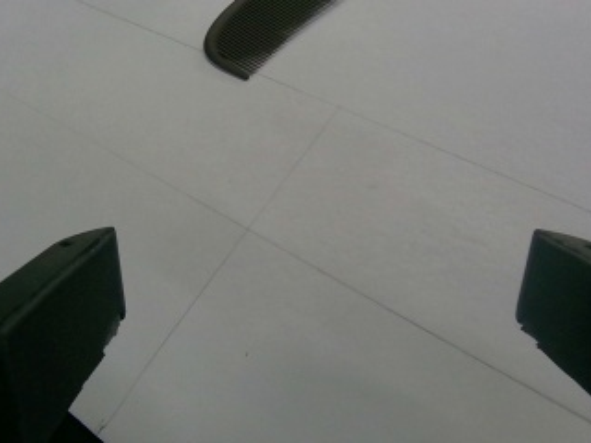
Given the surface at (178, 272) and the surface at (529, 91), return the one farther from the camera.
The surface at (529, 91).
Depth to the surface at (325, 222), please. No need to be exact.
Approximately 20 cm.
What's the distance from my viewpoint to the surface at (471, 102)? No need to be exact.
Approximately 23 cm.
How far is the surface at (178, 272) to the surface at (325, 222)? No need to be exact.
Approximately 8 cm.
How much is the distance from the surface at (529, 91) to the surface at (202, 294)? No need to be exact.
Approximately 21 cm.
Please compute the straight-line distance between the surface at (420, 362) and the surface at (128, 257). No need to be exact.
Approximately 14 cm.
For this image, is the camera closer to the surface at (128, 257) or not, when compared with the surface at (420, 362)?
Nope.
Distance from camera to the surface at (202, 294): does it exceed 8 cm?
Yep.
